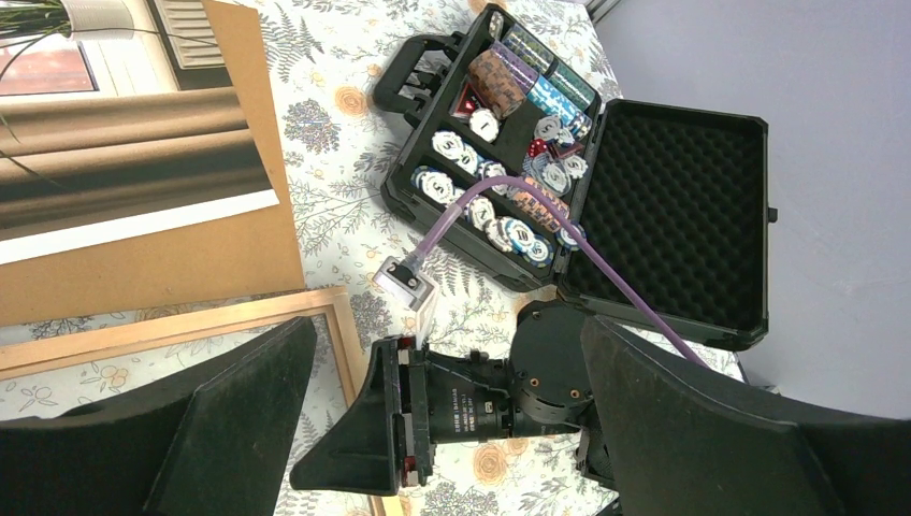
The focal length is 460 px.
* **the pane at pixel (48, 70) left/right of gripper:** left
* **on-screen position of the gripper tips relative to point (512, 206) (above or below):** below
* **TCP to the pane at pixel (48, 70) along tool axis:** 27 centimeters
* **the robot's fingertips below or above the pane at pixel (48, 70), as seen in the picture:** below
